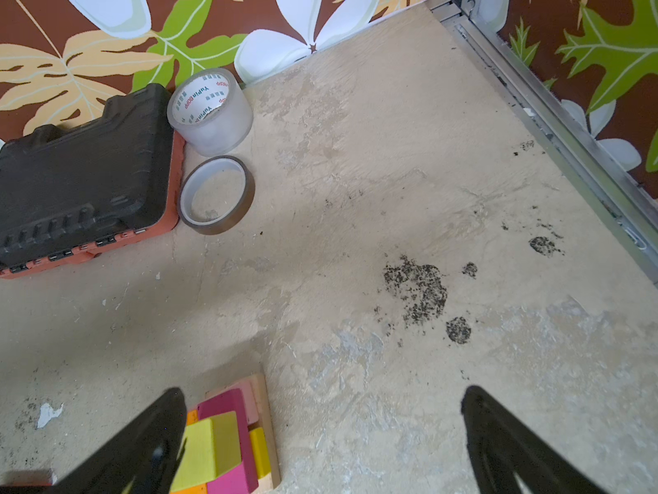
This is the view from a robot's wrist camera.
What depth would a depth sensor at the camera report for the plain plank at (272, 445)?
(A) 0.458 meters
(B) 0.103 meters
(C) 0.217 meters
(C)
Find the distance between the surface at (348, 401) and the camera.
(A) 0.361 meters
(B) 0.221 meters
(B)
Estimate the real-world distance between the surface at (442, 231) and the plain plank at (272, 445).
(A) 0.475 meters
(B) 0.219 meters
(B)
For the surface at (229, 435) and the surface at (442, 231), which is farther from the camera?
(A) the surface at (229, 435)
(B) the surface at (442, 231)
(B)
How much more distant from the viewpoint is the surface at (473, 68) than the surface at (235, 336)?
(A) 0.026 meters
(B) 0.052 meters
(B)
